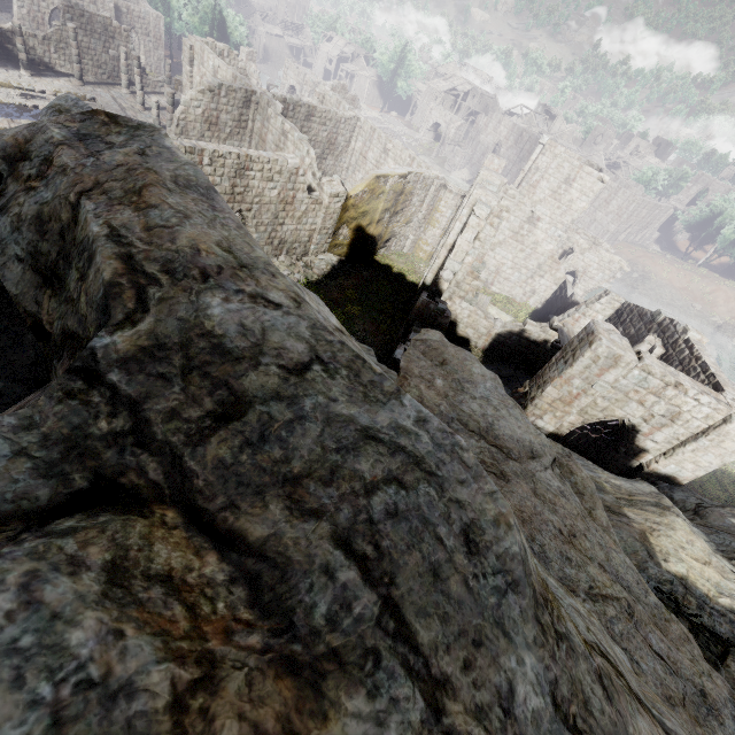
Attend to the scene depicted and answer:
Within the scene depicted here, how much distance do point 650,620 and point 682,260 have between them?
76028 mm

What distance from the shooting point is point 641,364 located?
429 inches

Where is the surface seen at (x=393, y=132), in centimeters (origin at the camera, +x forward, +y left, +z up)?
(6066, -426, 3876)

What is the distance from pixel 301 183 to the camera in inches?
789

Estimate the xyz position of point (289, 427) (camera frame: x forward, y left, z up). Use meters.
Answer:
(1.30, 0.27, -0.21)

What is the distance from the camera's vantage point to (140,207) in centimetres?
173

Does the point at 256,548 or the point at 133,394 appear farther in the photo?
the point at 133,394

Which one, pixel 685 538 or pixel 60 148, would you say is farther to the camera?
pixel 685 538

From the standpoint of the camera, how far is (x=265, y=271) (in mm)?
1728

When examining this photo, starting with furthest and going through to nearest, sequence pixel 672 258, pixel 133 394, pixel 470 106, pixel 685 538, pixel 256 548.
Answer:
pixel 470 106 > pixel 672 258 > pixel 685 538 > pixel 133 394 > pixel 256 548

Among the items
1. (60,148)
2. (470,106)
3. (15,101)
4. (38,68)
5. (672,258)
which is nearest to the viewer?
(60,148)

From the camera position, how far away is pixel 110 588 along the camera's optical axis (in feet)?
2.55

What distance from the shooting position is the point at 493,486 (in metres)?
1.42

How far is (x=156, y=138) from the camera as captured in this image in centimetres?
220

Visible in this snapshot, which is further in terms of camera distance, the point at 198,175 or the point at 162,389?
the point at 198,175

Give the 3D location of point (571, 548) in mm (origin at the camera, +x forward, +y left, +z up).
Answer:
(3684, -2043, -1813)

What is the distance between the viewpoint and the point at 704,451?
1158cm

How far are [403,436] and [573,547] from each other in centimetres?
340

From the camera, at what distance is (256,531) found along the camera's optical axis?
1041 millimetres

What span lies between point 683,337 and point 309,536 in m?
18.4

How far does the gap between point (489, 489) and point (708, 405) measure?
1365cm

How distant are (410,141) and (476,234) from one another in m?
64.7

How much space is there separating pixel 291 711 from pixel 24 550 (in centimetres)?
66
